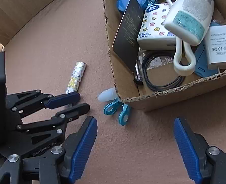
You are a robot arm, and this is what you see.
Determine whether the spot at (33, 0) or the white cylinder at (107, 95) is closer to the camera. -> the white cylinder at (107, 95)
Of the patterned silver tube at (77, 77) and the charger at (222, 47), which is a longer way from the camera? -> the patterned silver tube
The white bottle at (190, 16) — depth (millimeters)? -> approximately 118 mm
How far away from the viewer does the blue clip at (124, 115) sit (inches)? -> approximately 7.9 in
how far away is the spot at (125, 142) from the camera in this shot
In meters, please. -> approximately 0.202 m
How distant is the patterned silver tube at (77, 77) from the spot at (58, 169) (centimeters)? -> approximately 21.1 cm
